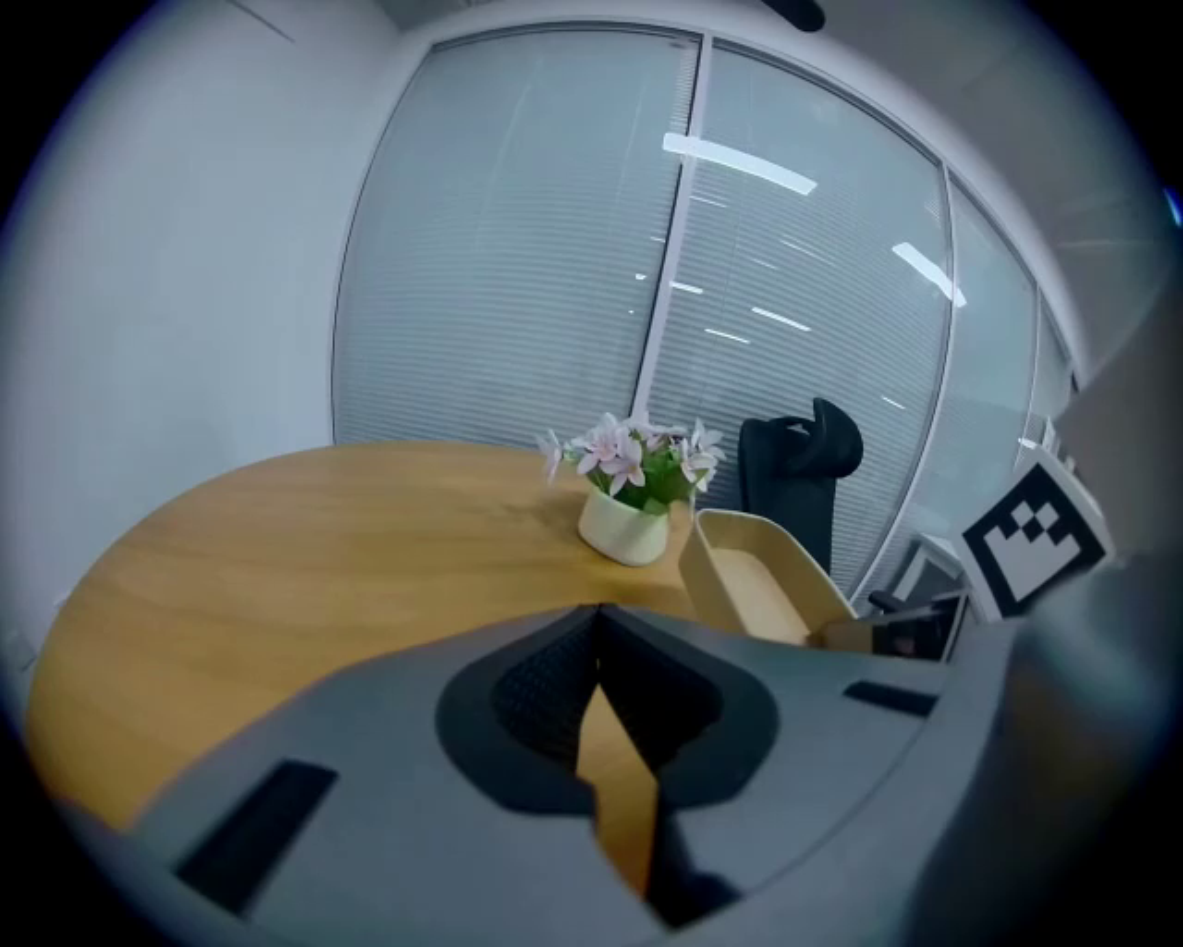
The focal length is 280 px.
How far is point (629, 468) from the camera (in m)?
0.290
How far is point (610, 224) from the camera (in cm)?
56.0
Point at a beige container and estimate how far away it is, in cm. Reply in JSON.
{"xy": [749, 578], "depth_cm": 22.8}
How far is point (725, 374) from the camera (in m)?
0.663
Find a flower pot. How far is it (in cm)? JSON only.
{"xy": [618, 531], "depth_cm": 33.6}
